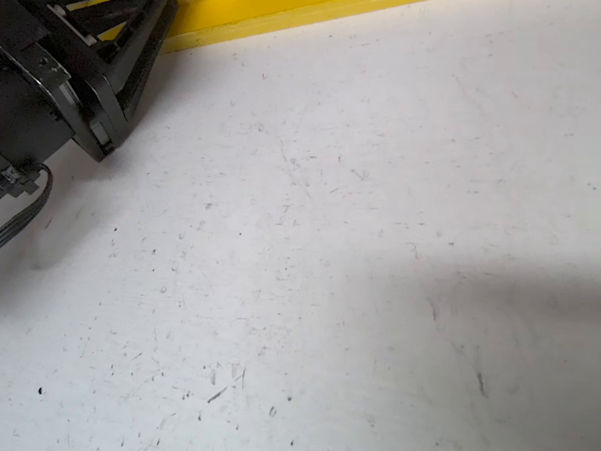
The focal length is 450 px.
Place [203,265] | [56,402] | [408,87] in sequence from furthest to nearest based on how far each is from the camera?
[56,402] → [203,265] → [408,87]

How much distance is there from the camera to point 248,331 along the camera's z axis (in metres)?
0.219

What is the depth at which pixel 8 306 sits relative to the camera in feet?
1.060

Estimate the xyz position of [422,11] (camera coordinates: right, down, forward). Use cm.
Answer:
(6.4, -10.4, 22.9)

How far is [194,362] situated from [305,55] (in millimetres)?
166

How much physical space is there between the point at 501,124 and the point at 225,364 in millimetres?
163

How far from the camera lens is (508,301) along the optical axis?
16.2 centimetres

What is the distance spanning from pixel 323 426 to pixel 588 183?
13.9 cm

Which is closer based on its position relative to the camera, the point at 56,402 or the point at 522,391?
the point at 522,391

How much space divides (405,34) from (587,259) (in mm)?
139

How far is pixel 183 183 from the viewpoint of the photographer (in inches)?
10.91

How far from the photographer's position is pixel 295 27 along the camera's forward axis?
27.3 cm

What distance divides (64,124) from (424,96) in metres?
0.197

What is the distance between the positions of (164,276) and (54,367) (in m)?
0.085

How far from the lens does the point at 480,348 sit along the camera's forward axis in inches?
6.36

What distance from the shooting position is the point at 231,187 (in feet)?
0.841

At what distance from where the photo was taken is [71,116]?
0.260 m

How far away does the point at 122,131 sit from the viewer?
11.97 inches

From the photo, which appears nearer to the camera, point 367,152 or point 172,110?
point 367,152

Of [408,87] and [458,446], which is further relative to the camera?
[408,87]

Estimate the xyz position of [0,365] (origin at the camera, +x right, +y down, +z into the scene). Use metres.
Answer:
(-0.181, 0.081, 0.306)

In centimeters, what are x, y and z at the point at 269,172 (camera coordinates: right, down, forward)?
(-1.5, -2.6, 24.5)

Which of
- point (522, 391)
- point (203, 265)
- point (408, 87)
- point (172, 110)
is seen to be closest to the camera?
point (522, 391)
